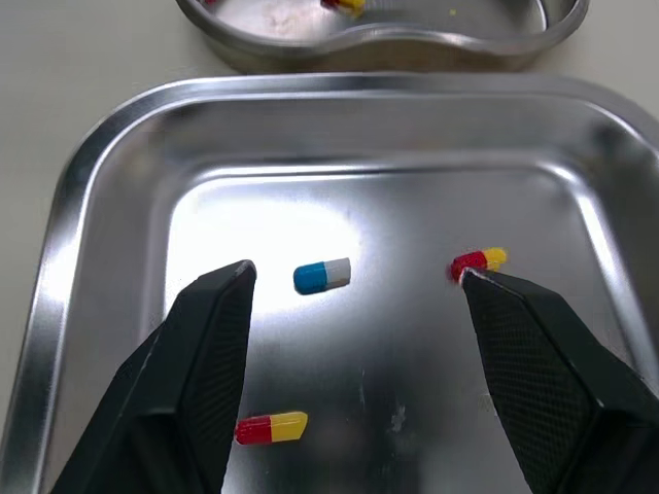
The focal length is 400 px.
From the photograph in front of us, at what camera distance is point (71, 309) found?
10.9 cm

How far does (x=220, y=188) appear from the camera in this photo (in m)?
0.152

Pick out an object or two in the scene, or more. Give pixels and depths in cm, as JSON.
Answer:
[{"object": "blue-white capsule", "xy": [320, 274], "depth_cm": 14.1}]

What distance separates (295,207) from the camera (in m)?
0.151

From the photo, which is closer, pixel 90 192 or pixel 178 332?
pixel 178 332

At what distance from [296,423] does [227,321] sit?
0.189 feet

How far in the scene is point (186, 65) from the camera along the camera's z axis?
17.6 centimetres

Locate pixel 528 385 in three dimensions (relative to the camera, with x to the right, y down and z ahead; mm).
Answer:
(36, 25, 72)

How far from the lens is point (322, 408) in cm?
12.4

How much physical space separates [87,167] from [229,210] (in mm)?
47

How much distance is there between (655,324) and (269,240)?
135 millimetres

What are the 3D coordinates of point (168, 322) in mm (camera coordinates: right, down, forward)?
(-28, 13, 70)

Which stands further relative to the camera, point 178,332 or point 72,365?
point 72,365

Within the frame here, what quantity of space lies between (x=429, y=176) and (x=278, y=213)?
6.2cm

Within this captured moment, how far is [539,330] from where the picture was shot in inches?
2.68

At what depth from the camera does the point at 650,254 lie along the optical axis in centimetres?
13.6

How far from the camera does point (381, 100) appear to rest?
0.141m

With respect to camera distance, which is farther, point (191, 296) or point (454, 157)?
point (454, 157)
